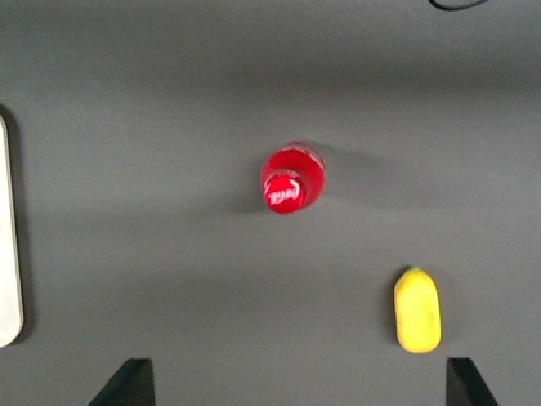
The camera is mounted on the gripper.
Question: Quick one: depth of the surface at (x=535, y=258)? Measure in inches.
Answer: 20

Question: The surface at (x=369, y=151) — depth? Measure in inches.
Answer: 20

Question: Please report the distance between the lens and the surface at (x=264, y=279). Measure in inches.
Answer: 21

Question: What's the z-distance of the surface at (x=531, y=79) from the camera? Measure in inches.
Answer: 19

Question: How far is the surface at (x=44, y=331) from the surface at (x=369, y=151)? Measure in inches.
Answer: 16

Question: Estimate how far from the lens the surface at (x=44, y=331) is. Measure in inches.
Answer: 23

